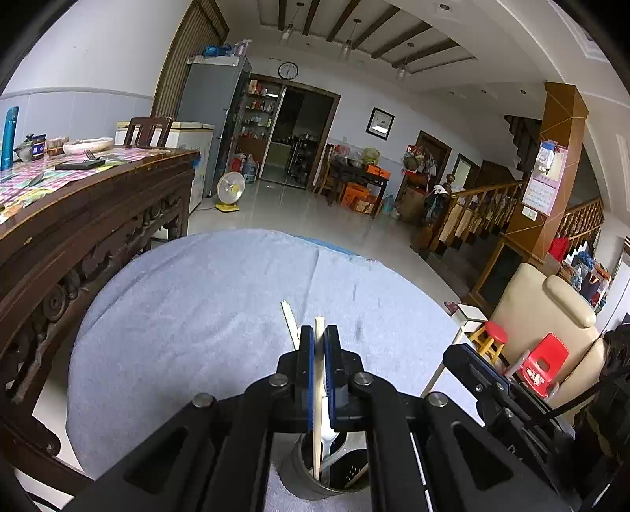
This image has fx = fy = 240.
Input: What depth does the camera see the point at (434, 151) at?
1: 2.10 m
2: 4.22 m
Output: 2
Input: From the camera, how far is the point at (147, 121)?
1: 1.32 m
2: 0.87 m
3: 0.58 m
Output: 2
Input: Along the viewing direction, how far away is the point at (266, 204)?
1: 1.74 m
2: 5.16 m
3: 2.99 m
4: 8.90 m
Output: 3
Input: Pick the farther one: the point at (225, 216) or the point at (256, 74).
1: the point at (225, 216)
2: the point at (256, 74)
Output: 2
